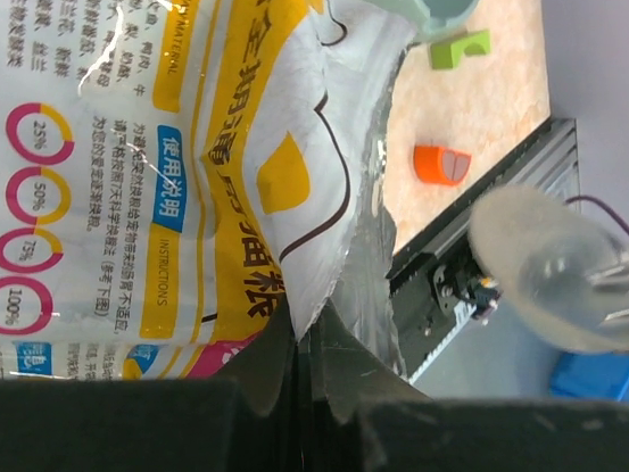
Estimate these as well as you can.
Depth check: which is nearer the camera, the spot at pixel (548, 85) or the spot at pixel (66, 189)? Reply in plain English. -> Closer: the spot at pixel (66, 189)
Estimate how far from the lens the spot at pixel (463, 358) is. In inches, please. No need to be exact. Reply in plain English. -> The camera is 26 inches from the spot at pixel (463, 358).
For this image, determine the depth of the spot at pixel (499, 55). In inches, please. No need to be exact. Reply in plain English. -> Close to 24 inches.
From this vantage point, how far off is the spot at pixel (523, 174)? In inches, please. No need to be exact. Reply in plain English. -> I'd say 27 inches.
